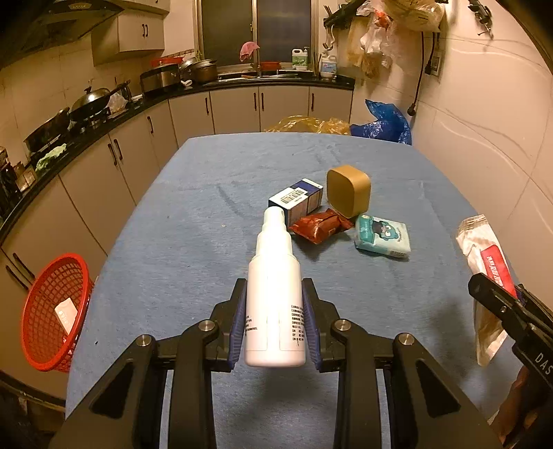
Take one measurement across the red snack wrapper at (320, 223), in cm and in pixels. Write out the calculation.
Real span ≈ 3.3 cm
Edge pixels: (315, 213), (327, 237)
Apparent span = √((327 − 315)² + (237 − 213)²) = 27 px
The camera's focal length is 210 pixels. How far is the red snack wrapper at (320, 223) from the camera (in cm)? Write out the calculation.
Depth = focal length × real span ÷ apparent span = 210 × 3.3 ÷ 27 = 25.7 cm
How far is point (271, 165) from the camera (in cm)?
40.8
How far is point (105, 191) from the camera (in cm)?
80.9
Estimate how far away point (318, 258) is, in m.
0.247
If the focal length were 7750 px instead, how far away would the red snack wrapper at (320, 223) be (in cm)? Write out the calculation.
Depth = focal length × real span ÷ apparent span = 7750 × 3.3 ÷ 27 = 947.2 cm
